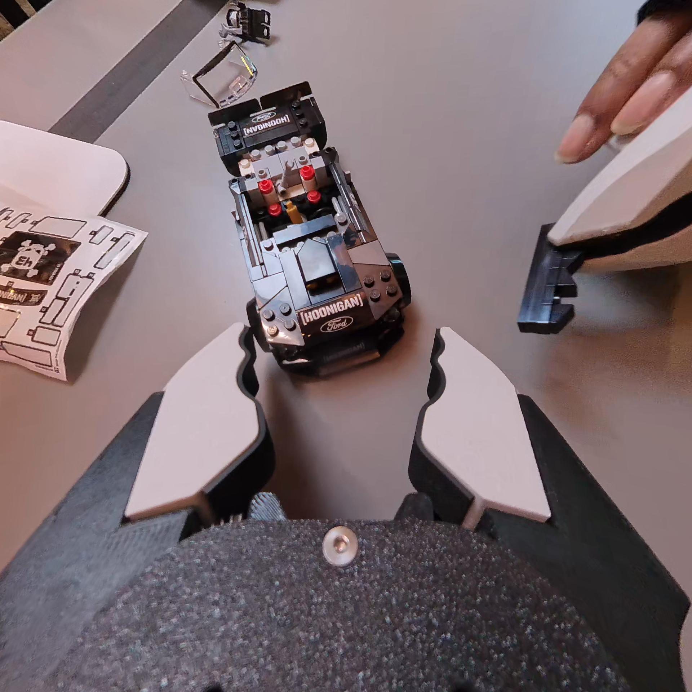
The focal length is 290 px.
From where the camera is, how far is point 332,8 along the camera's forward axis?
0.250 metres

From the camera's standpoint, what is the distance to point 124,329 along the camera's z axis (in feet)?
0.553

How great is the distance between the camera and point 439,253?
6.54 inches

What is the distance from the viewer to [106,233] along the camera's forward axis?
0.184m

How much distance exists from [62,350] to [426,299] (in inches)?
7.70

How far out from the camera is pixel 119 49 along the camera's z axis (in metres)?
0.260

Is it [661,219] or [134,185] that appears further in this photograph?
[134,185]

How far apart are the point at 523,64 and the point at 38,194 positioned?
355mm

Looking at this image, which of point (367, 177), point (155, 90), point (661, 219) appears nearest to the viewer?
point (661, 219)

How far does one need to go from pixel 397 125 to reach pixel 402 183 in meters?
0.052

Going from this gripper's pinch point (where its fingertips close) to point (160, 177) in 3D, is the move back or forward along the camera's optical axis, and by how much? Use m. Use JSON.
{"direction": "forward", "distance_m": 0.062}

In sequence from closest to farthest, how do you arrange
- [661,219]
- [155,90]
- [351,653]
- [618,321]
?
[351,653], [661,219], [618,321], [155,90]

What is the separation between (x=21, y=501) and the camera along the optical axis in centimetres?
14.2

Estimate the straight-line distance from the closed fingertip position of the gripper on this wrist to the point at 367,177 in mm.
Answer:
110

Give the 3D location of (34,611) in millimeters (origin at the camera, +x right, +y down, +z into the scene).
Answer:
(-48, 41, 44)

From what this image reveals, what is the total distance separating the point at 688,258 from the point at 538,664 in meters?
0.147

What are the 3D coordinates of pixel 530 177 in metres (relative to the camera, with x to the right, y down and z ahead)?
(0.112, -0.102, 0.176)

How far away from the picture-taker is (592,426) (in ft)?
0.428

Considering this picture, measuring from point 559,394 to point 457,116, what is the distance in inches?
7.51

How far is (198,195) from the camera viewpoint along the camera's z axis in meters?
0.197

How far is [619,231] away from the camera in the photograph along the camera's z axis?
0.356ft

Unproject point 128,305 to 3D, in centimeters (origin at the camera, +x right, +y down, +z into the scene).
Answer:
(-13.0, -2.4, 17.4)

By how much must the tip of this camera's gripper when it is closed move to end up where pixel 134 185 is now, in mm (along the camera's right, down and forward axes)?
(-148, -104, 62)

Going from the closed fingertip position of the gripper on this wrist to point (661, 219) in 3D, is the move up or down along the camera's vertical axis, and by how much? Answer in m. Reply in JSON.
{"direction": "up", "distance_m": 0.037}

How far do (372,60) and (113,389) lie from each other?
0.291m

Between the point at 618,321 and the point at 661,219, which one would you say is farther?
the point at 618,321

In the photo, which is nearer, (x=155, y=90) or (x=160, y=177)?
(x=160, y=177)
